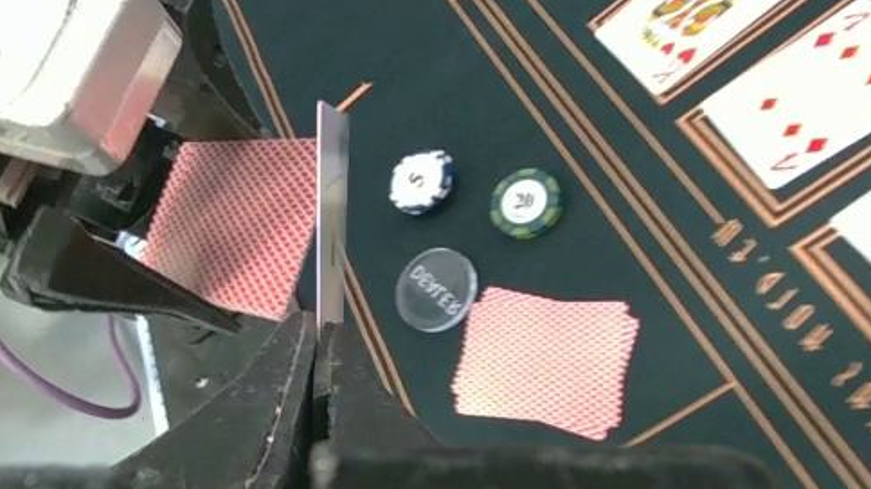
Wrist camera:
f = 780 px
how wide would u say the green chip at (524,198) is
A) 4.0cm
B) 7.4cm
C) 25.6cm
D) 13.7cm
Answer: A
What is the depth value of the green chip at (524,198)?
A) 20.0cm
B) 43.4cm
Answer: B
